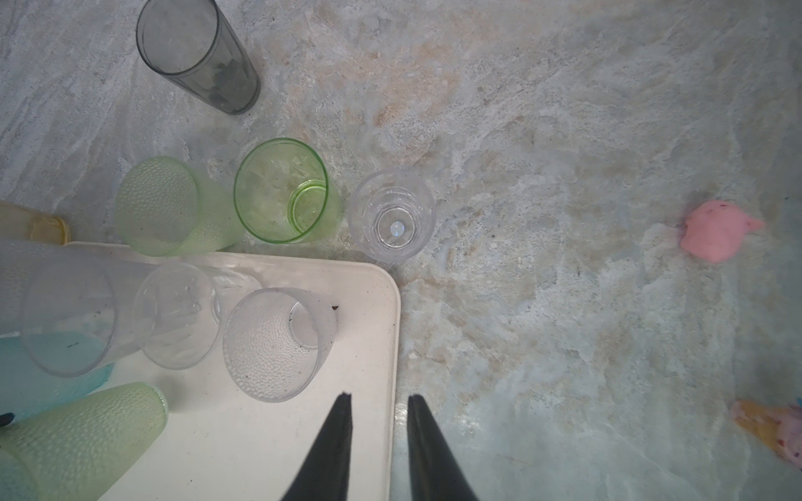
Which way, and how far, should the hand shift sideways to be centered on the tray at (232, 446) (metres)? 0.143 m to the left
Which way, and how far, should the hand shift sideways to be centered on the pink toy at (711, 235) (metres)? 0.263 m to the right
What's the remaining forward stroke to the tray at (232, 446) (metres)? Approximately 0.107 m
By how much should the gripper move forward to bring its tips level with the pink toy at (711, 235) (metres)? Approximately 0.137 m
Estimate the vertical offset, in the gripper's frame, from the end-effector axis to the tray at (232, 446). Report lengths in metres. 0.200 m down
